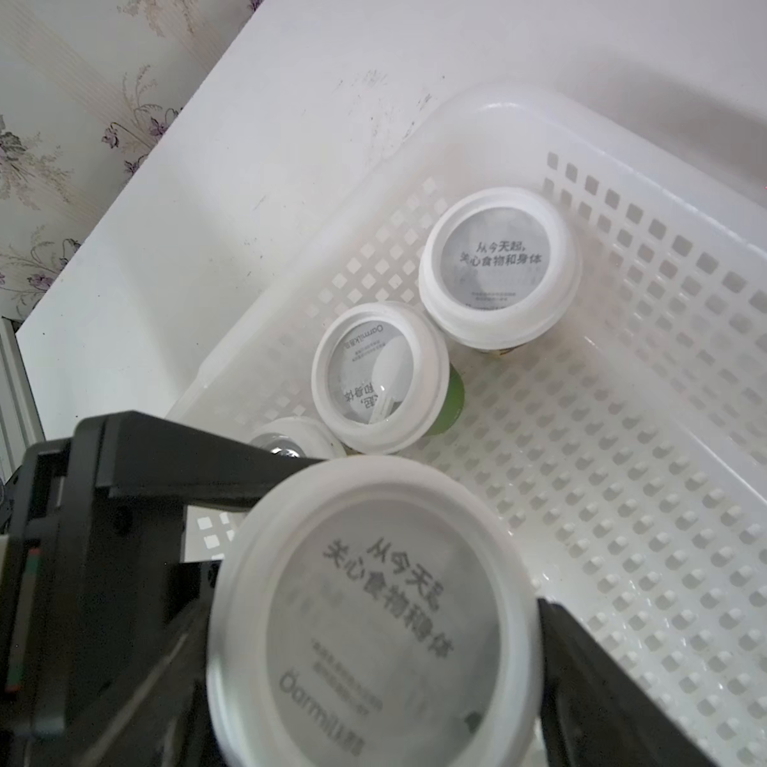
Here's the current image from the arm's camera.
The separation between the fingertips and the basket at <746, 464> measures 210 millimeters.
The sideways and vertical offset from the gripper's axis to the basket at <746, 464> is 179 millimeters right and 36 millimeters down.
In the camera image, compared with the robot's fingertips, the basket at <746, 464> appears higher.
